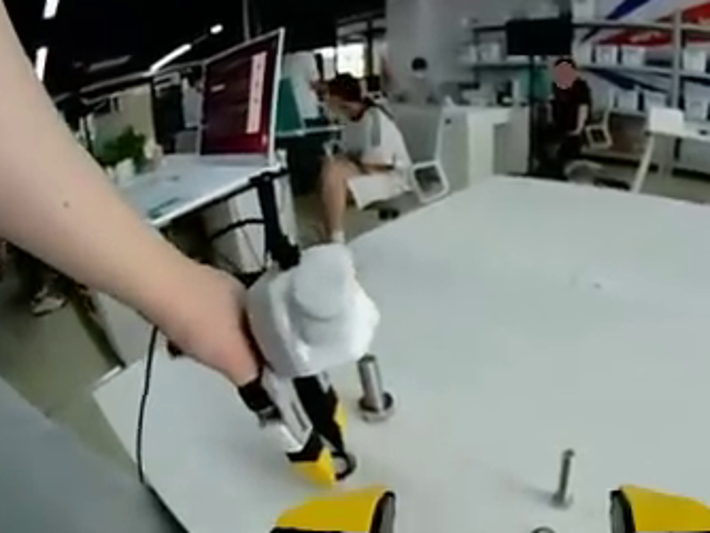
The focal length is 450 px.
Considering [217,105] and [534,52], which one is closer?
[217,105]

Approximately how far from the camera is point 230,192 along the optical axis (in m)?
0.726

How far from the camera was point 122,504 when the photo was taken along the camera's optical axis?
1.160ft

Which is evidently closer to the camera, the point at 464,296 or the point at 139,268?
the point at 139,268

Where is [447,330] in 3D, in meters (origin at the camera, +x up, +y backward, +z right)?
(-0.079, -0.545, 0.113)

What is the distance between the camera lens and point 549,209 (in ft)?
3.093

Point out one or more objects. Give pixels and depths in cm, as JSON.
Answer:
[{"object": "thin stud", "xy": [564, 472], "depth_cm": 26.7}]

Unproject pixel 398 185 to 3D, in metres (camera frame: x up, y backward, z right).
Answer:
(0.476, -2.633, 0.247)

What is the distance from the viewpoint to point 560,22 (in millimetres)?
3401

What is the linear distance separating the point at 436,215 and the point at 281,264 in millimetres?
736

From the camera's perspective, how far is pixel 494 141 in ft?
12.542

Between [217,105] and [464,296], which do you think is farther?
[217,105]

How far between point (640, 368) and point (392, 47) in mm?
6684

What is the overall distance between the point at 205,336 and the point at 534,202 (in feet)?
2.975

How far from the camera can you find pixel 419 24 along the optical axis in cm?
580.8

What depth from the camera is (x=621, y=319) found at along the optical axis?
49.3cm

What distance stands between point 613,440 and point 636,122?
5.443 metres

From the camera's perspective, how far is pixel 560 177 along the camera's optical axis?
3.903m
